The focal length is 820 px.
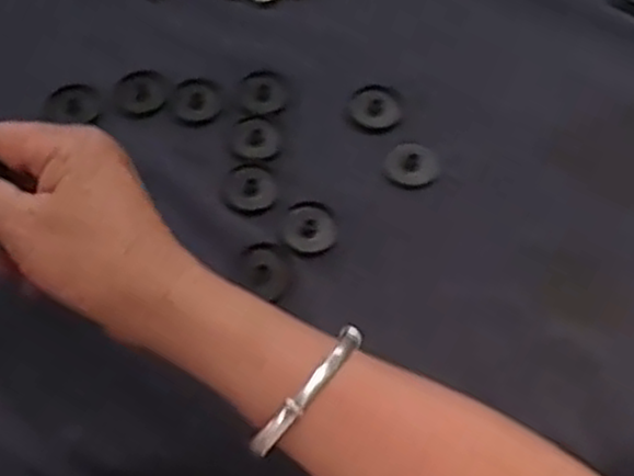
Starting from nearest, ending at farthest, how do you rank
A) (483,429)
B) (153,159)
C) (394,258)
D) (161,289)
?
(483,429), (161,289), (394,258), (153,159)

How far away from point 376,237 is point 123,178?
0.16 m

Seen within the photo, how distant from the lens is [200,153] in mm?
492

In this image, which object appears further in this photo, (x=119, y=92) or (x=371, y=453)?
(x=119, y=92)

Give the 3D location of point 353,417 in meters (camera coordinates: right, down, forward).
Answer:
(0.013, 0.065, 0.300)

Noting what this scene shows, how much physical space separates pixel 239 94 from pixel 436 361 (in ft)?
0.70

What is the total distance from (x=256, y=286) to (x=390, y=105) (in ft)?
0.50

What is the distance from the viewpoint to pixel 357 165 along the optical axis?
19.15 inches

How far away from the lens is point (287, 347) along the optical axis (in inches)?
13.68

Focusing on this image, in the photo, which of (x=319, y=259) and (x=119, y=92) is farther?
(x=119, y=92)

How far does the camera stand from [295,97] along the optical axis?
51.2 centimetres

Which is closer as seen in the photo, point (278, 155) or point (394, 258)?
point (394, 258)

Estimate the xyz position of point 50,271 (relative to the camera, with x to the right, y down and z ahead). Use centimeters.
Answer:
(-10.5, 1.3, 32.3)

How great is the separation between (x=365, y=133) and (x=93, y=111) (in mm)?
168

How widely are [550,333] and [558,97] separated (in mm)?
164

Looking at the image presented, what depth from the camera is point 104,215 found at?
326mm

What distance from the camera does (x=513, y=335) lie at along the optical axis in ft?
1.36

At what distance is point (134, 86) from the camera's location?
0.52 metres

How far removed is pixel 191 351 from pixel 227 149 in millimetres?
182

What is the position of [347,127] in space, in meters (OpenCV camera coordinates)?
(0.019, -0.067, 0.502)

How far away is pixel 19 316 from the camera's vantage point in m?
0.46

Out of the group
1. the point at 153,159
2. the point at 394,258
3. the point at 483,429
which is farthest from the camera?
the point at 153,159

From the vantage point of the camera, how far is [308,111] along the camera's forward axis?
50.6 centimetres
